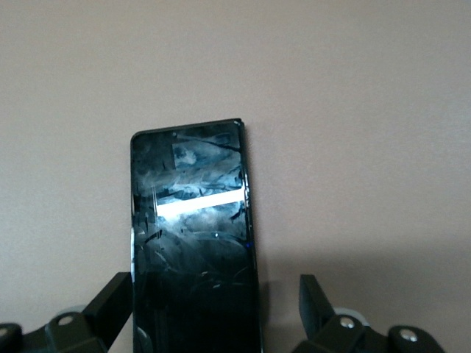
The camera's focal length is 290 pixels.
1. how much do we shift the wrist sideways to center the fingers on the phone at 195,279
12 mm to the left
